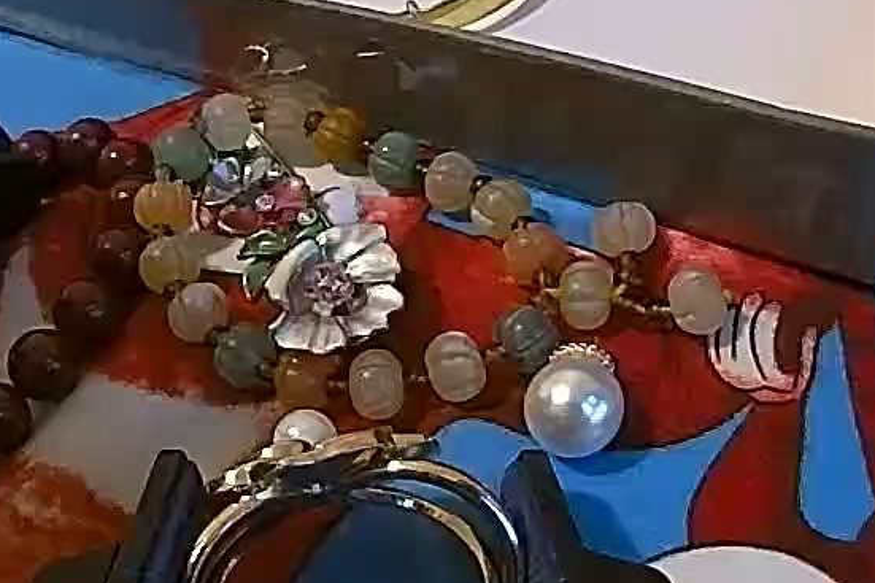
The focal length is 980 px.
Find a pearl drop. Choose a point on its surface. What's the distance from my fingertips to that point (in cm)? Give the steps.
Where the fingertips would meet: pixel (354, 513), depth ≈ 12.9 cm
Pearl drop: pixel (574, 409), depth ≈ 12.7 cm
Forward = object depth - fingertip depth = 12.7 - 12.9 = -0.2 cm
Right of the fingertips ≈ 2.9 cm
Down from the fingertips ≈ -1.4 cm
Distance = sqrt(forward^2 + right^2 + down^2) = sqrt((-0.2)^2 + 2.9^2 + (-1.4)^2) = 3.2 cm
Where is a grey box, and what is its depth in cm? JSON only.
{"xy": [767, 178], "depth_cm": 13.2}
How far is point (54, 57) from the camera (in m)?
0.22
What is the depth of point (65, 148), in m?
0.19
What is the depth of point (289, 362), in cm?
14.4
